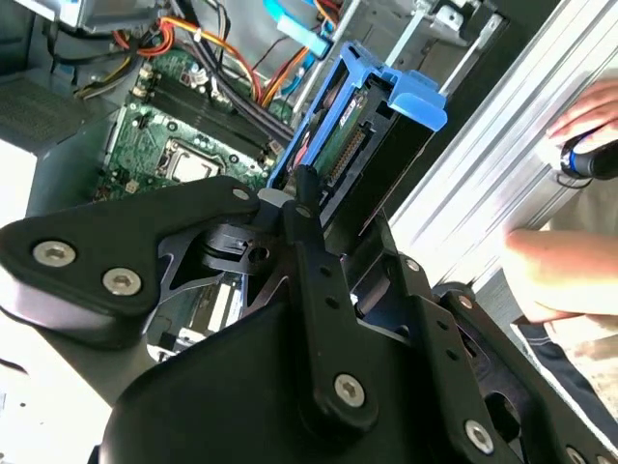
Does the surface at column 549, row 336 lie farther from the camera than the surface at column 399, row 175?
yep
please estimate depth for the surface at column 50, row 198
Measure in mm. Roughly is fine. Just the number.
349
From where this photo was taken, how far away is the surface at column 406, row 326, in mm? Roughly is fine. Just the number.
99
